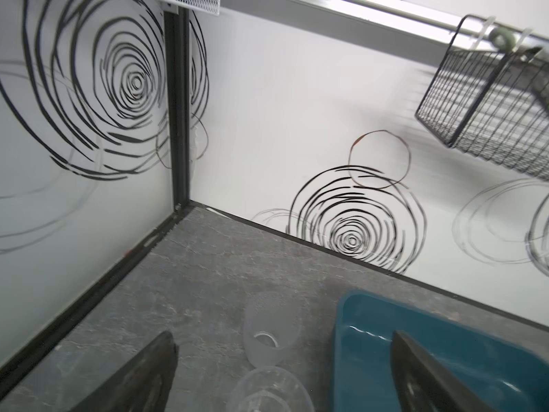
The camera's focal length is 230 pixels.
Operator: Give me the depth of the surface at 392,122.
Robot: Around 42.8 centimetres
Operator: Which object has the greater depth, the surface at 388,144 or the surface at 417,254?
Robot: The surface at 417,254
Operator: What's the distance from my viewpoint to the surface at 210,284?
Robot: Around 40.3 centimetres
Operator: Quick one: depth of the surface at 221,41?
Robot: Around 44.6 centimetres
